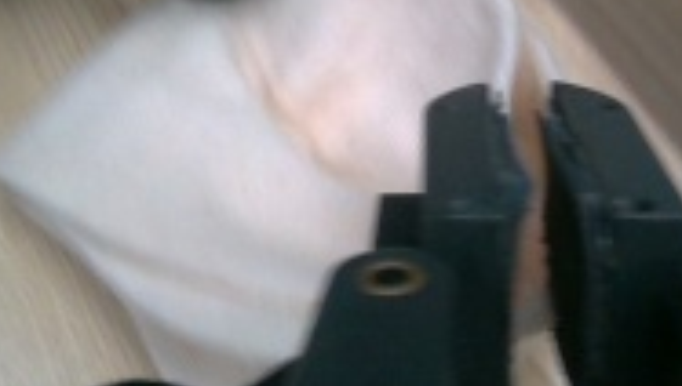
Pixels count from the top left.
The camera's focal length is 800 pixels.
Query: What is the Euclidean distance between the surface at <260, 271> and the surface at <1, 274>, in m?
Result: 0.063 meters.
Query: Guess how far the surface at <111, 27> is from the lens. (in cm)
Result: 17.4 centimeters.
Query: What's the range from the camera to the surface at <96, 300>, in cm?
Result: 14.5 centimeters.
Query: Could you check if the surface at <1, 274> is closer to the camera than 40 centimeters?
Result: Yes.
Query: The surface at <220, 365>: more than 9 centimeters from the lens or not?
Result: Yes.
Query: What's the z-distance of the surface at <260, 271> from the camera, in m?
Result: 0.115 meters.
